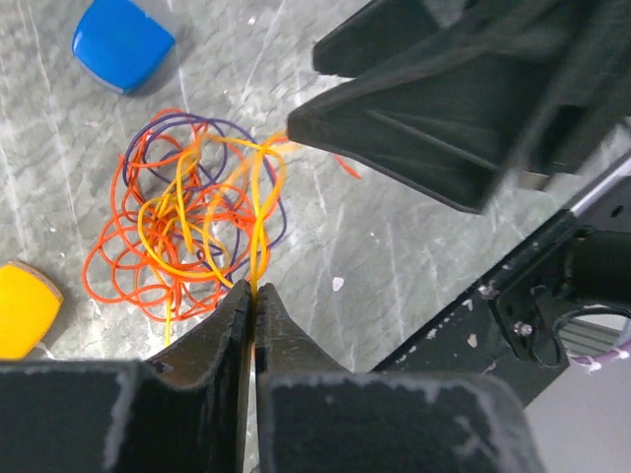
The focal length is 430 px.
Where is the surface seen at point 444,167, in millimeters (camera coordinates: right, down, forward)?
(47, -26, 162)

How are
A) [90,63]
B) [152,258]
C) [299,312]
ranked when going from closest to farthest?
[90,63]
[152,258]
[299,312]

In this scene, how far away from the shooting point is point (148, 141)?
23.9 cm

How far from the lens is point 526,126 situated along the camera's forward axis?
0.131 metres

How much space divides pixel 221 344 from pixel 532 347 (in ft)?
1.168

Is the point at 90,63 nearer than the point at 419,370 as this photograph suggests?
Yes

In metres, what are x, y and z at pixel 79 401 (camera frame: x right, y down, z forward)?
(-0.018, 0.013, 0.030)

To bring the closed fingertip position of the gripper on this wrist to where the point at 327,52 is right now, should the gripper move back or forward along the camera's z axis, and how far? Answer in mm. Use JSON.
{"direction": "forward", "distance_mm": 43}

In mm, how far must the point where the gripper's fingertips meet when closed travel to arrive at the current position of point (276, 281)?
138

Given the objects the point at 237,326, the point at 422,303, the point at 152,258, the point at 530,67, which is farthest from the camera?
the point at 422,303

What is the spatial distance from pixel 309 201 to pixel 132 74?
0.133 m

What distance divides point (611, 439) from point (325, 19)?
1.566ft

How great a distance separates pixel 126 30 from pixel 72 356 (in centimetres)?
18.5

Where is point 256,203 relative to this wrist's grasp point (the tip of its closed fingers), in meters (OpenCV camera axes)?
(-0.017, -0.039, 0.118)

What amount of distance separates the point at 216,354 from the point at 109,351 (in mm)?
198

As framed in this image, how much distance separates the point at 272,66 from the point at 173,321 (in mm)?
173

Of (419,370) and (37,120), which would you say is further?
(419,370)

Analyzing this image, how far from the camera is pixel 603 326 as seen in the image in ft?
1.395

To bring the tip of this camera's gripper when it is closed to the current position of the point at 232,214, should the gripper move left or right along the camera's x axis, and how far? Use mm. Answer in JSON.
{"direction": "left", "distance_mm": 33}

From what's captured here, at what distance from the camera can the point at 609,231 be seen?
0.380 meters

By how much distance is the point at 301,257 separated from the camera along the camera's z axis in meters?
0.291

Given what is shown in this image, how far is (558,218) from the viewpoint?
1.285 ft

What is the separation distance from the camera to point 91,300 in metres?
0.237

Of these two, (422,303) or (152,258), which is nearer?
(152,258)

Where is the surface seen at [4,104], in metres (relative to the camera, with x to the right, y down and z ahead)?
(-0.166, -0.071, 0.211)

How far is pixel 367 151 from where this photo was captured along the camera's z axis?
6.60 inches

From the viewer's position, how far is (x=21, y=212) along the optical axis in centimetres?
21.8
